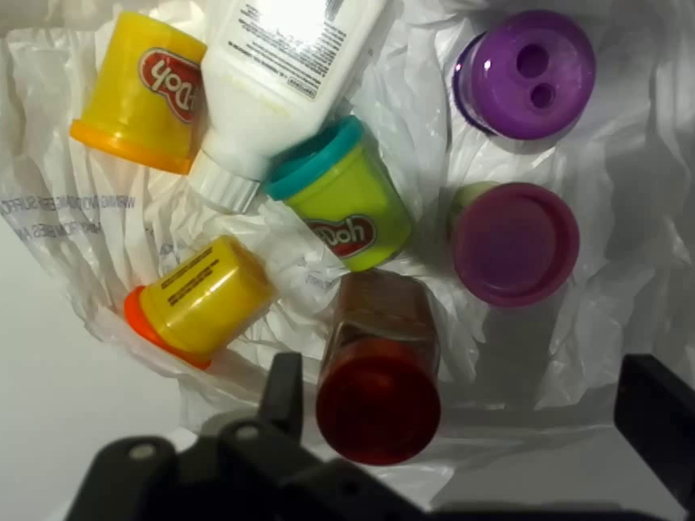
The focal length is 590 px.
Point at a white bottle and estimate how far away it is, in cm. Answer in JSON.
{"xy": [273, 96], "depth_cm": 24.2}
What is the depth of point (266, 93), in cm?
24.2
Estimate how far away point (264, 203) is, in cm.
28.1
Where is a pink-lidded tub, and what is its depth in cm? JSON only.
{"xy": [514, 245], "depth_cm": 24.5}
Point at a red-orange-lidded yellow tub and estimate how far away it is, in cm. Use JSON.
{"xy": [217, 293], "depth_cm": 26.5}
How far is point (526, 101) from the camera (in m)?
0.218
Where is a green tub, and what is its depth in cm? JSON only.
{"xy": [361, 206], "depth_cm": 25.1}
